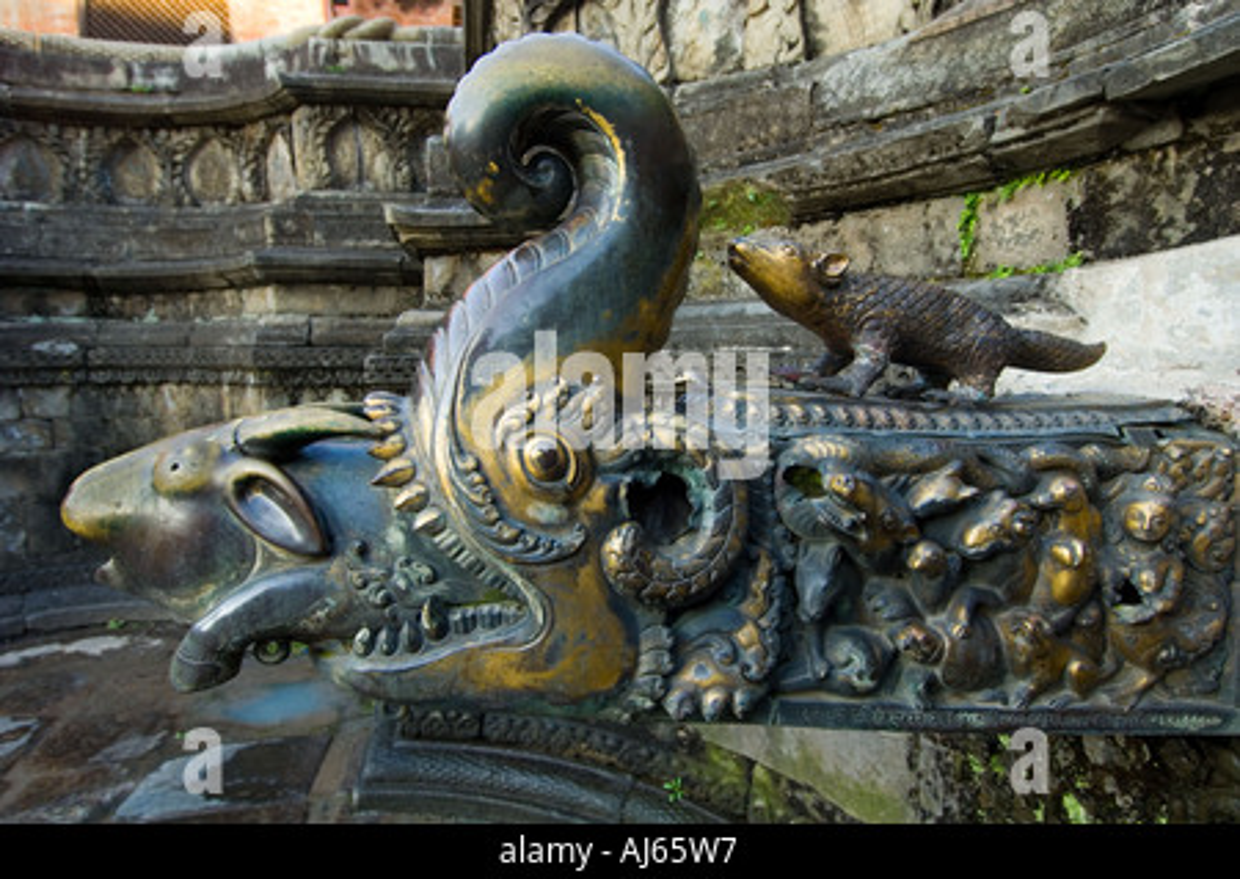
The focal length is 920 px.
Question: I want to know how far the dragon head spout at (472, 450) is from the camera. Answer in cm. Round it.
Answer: 53

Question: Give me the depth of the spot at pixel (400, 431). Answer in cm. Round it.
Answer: 57

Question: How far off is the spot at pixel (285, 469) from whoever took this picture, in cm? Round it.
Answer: 56

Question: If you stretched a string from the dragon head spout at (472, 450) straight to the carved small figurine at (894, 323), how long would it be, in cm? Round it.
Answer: 32

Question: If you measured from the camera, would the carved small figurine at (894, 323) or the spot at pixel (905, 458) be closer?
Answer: spot at pixel (905, 458)

